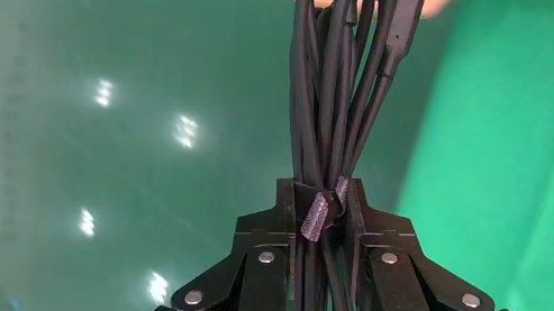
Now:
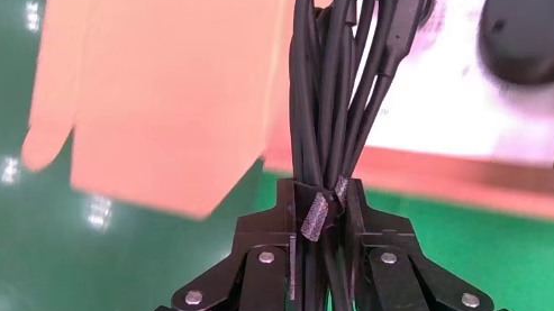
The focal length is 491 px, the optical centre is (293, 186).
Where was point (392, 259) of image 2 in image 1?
on the gripper
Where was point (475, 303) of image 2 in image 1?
on the gripper
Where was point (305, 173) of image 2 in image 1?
on the gripper
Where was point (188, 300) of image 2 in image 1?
on the gripper
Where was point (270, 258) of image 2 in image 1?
on the gripper
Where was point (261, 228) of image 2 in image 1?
on the gripper
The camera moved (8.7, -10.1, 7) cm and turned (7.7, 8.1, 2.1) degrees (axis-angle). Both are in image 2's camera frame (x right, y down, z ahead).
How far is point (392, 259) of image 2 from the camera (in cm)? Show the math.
Match in image 1: it moves with the camera, so can't triangulate
Estimated depth ≈ 11.9 cm
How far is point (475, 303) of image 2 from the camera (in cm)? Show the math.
Match in image 1: it moves with the camera, so can't triangulate
Estimated depth ≈ 10.6 cm
